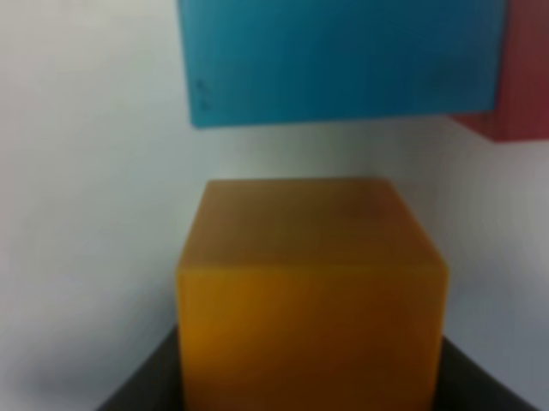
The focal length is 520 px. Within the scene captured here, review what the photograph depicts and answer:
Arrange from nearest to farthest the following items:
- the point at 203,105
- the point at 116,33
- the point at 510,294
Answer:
1. the point at 203,105
2. the point at 116,33
3. the point at 510,294

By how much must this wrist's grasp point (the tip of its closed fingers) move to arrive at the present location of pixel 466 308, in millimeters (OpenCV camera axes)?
(47, -3, 17)

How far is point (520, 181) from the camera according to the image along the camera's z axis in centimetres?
12.4

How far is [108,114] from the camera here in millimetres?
112

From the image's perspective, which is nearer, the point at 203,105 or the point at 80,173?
the point at 203,105

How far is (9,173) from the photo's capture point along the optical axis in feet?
0.370

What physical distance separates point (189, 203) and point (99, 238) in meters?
0.022

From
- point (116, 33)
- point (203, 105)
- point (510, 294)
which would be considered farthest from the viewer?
point (510, 294)

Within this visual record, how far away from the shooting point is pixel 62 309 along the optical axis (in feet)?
0.409

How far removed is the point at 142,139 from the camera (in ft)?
0.374

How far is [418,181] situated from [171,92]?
0.194 ft

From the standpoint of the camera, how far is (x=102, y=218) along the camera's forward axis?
117mm

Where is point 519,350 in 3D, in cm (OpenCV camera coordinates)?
(4.3, 2.6, 9.4)

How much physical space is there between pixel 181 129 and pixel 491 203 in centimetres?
7.4

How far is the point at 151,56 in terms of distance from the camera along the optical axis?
0.357 feet

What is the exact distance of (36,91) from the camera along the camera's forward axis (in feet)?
0.358

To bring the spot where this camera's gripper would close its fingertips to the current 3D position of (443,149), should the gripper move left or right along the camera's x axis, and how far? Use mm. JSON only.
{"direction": "right", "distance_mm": 35}

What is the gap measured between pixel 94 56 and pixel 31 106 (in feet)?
0.057

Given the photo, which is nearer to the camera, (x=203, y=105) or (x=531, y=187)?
(x=203, y=105)

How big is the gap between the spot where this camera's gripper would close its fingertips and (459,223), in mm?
49

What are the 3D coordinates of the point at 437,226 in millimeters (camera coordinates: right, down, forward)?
(39, 5, 126)

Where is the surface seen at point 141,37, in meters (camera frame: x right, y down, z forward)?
(-0.027, -0.034, 0.107)

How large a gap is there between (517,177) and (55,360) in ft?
0.398

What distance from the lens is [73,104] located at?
4.36 inches

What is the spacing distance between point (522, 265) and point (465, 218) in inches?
0.85

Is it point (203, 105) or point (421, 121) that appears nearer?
point (203, 105)
